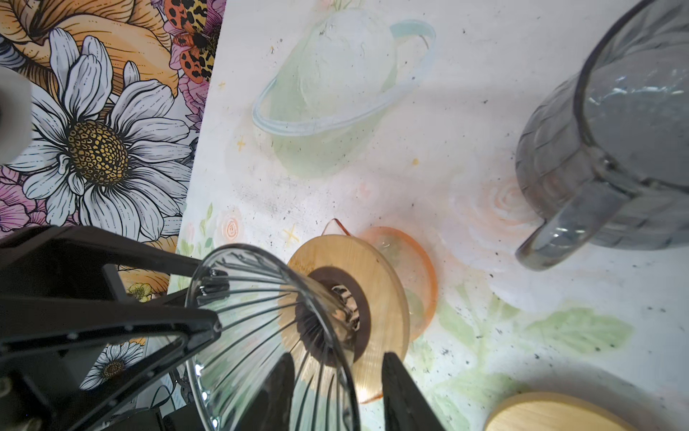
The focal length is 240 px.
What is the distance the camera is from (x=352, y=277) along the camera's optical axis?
14.9cm

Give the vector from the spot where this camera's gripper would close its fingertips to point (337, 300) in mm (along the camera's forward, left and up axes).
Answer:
(58, -1, 8)

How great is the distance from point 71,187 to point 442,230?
0.59 metres

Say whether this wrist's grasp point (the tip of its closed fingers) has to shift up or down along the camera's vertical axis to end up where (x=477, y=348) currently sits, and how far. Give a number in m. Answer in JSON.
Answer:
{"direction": "down", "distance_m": 0.041}

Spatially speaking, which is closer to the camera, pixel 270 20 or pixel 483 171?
pixel 483 171

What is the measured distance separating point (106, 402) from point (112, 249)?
0.07 meters

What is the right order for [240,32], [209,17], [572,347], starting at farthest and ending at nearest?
[209,17] > [240,32] > [572,347]

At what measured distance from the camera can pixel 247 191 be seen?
0.38 metres

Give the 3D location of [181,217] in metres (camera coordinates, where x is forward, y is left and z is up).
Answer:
(0.564, 0.366, 0.024)

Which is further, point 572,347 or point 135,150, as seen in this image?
point 135,150

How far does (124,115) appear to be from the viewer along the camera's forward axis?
440 mm

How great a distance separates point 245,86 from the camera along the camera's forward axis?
402 millimetres

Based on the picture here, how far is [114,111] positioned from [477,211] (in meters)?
0.59

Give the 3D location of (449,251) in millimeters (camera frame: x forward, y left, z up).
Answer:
(211, -98, -19)

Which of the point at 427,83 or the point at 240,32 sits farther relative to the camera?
the point at 240,32

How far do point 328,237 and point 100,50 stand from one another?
52.6cm

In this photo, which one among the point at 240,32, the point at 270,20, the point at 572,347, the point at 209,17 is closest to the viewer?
the point at 572,347

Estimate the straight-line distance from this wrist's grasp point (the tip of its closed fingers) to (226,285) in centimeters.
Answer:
8.3

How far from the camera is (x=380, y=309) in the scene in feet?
0.45

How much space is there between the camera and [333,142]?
291 millimetres

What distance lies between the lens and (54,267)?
0.393ft

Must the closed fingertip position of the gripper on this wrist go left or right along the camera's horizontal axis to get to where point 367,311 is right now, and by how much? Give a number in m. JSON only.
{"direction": "right", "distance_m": 0.019}

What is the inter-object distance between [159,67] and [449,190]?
561mm

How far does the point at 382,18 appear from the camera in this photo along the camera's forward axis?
262mm

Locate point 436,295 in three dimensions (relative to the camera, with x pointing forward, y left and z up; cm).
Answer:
(21.5, -8.8, -5.6)

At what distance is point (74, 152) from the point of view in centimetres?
40.6

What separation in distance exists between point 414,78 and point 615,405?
276mm
